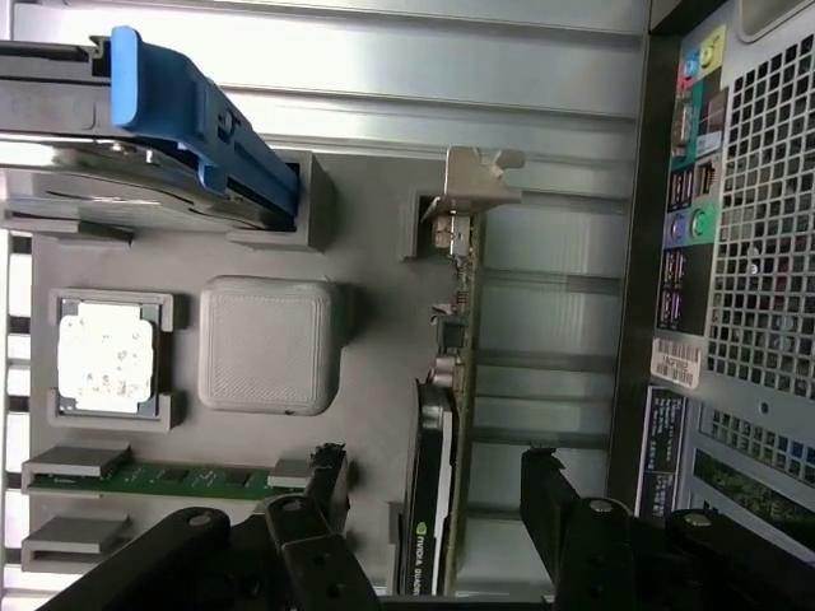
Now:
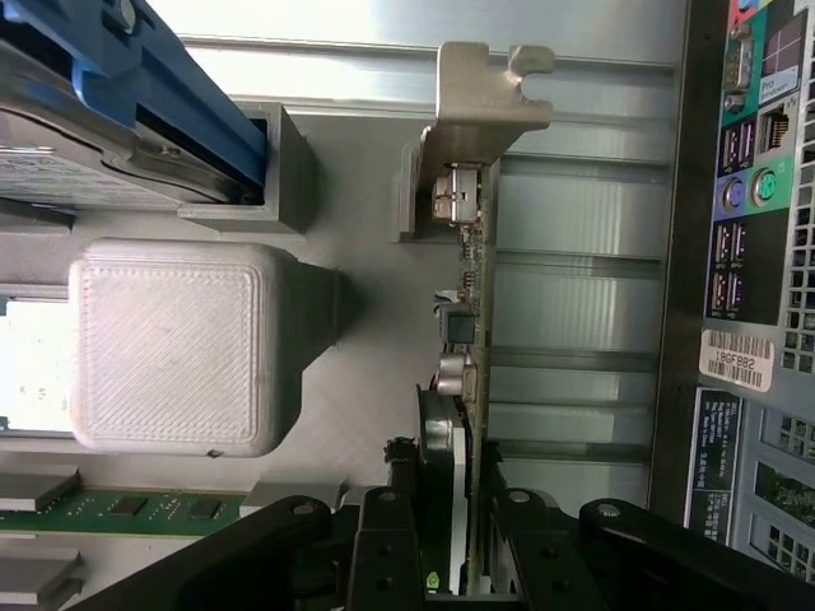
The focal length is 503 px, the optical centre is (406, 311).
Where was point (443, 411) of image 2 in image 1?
[436, 399]
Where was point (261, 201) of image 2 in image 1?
[293, 228]
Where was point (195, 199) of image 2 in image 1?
[241, 226]
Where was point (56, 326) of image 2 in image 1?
[118, 325]
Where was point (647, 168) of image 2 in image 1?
[611, 201]
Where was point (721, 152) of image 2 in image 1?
[670, 191]
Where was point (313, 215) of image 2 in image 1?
[332, 237]
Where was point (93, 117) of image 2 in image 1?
[200, 189]
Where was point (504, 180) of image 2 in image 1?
[491, 212]
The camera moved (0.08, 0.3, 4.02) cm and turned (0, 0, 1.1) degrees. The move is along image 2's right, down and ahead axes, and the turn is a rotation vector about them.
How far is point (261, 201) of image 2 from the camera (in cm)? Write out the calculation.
In image 1: (293, 228)
Lens distortion: small
With the camera's turn undone = (293, 228) rotated by (0, 0, -1.1) degrees = (291, 230)
Disparity in x = 291 - 261 = 30 px
Pixels from centre = 291 - 406 = -115 px
Depth = (focal length · move right - pixels from centre · move ahead) / disparity = (503 · 0.08 - (-115) · 4.02) / 30 = (40.24 - (-462.3)) / 30 = 502.54 / 30 = 16.8 cm
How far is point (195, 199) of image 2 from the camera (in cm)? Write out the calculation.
In image 1: (241, 226)
Lens distortion: small
With the camera's turn undone = (241, 226) rotated by (0, 0, -1.1) degrees = (239, 229)
Disparity in x = 239 - 195 = 44 px
Pixels from centre = 239 - 406 = -167 px
Depth = (focal length · move right - pixels from centre · move ahead) / disparity = (503 · 0.08 - (-167) · 4.02) / 44 = (40.24 - (-671.34)) / 44 = 711.58 / 44 = 16.2 cm
